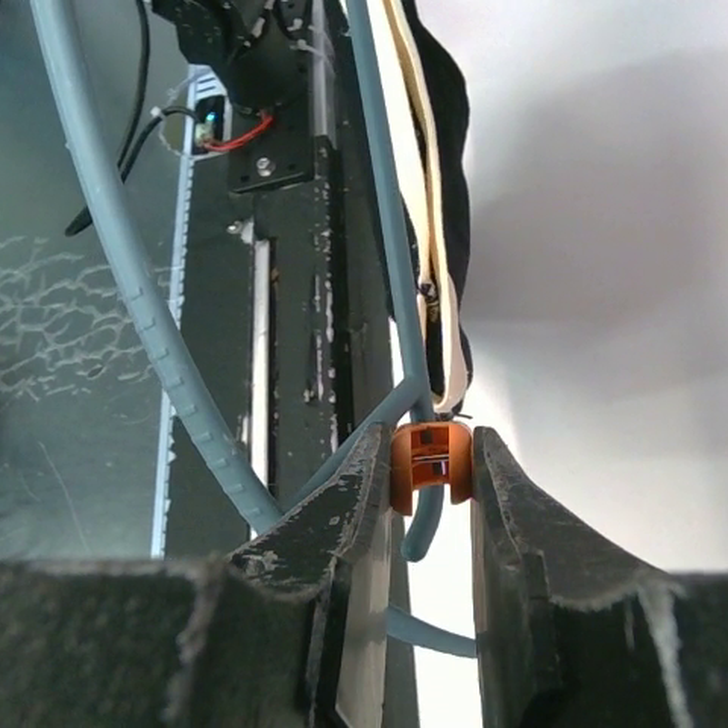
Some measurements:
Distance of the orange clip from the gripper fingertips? 0.020 metres
